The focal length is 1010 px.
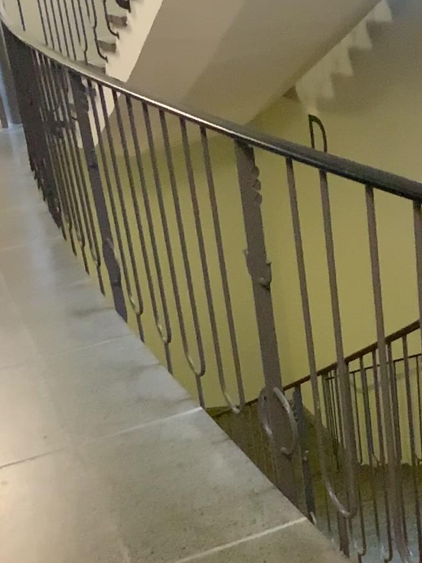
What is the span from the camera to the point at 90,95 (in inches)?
139

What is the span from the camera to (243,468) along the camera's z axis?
2.65 m

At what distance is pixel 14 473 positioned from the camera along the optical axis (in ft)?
9.10

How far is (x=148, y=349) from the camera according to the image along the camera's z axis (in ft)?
10.8

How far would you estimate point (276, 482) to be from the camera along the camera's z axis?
2.54m

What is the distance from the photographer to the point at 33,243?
15.4 ft
